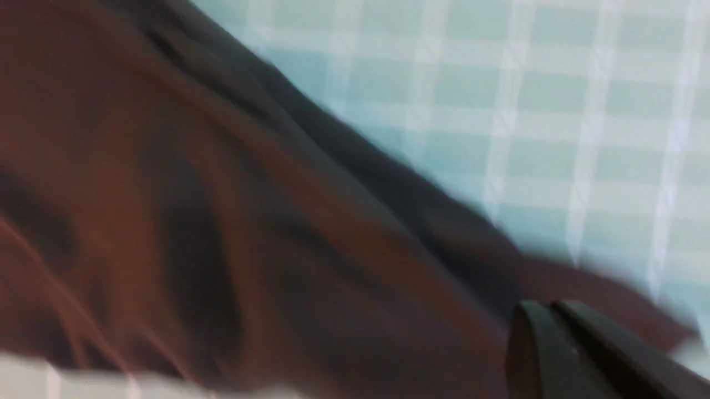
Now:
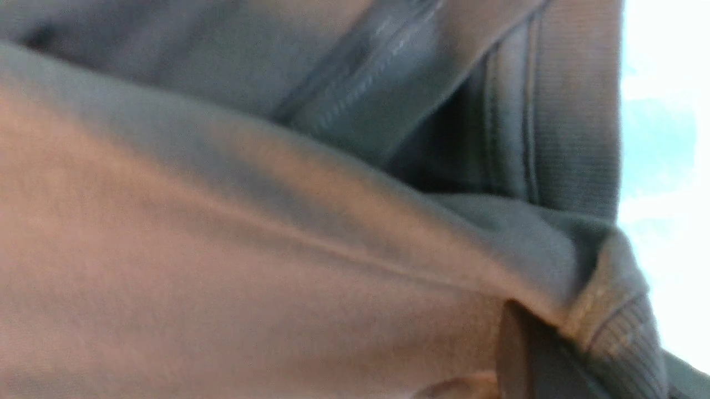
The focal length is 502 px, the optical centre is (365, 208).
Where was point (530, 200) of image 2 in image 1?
out of view
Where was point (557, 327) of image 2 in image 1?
on the gripper
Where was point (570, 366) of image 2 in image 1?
on the gripper
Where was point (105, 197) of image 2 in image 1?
out of view
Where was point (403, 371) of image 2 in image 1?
out of view
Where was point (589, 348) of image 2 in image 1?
on the gripper
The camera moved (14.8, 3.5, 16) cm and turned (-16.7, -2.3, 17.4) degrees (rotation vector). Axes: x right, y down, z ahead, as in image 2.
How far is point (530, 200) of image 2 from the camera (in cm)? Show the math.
Match in image 1: out of view, so can't triangulate
Estimated depth ≈ 12.3 cm
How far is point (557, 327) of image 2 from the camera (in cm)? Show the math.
Match in image 1: it moves with the camera, so can't triangulate
Estimated depth ≈ 9.6 cm
